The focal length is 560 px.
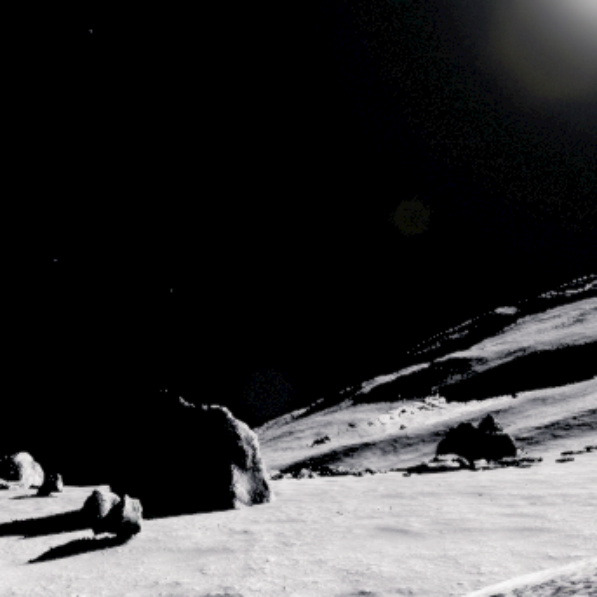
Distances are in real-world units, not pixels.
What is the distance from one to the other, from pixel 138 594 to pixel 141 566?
1.25m

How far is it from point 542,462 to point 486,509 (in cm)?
1202

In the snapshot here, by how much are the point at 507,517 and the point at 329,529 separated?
2.68 meters

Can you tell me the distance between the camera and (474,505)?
31.5 feet

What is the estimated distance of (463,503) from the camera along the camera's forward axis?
32.5 feet

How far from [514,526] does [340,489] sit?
7.09 meters

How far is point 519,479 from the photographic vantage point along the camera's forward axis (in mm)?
12836

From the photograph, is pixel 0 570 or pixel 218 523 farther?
pixel 218 523

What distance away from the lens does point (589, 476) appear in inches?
475

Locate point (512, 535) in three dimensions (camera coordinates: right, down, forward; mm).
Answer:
(2785, 3070, 6974)

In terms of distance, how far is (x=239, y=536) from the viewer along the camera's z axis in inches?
335

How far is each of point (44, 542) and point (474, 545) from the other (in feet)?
21.3

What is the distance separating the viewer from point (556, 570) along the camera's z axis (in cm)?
260

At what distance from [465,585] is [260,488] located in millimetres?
7948

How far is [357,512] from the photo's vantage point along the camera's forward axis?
991 cm

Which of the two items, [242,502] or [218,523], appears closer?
[218,523]

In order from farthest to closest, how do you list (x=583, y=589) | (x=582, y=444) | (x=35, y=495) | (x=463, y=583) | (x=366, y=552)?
(x=582, y=444)
(x=35, y=495)
(x=366, y=552)
(x=463, y=583)
(x=583, y=589)

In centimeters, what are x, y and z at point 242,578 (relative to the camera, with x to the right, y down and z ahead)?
(-57, 307, 619)

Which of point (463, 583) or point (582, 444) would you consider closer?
point (463, 583)

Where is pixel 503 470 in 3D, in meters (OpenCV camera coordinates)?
(6.17, 5.17, 16.10)

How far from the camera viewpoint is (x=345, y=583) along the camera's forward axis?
560 centimetres

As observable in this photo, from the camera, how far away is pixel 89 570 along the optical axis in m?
7.17

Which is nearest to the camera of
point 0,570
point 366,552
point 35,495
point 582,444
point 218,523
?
point 366,552
